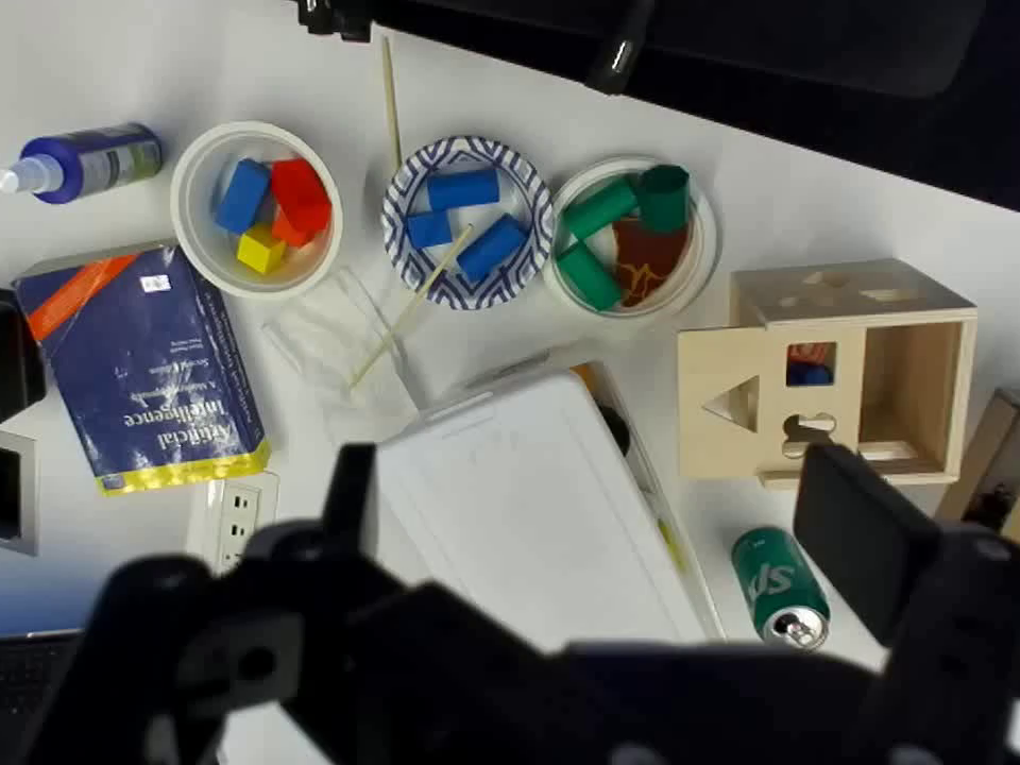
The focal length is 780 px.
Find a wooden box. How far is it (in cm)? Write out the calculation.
Position in the image: (850, 389)
Edges: (676, 369), (970, 375)
Span in the image = √((970 − 676)² + (375 − 369)²) = 294 px
Physical span ≈ 21.2 cm
Distance = focal length × physical span / span in the image = 780 × 21.2 / 294 = 56.2 cm
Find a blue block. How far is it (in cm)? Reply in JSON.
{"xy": [243, 196], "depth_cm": 68.4}
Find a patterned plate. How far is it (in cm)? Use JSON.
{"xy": [396, 201], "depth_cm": 68.4}
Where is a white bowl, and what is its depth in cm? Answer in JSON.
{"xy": [185, 201], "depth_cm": 69.2}
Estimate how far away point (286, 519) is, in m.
0.85
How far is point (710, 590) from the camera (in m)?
0.82
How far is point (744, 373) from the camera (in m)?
0.60
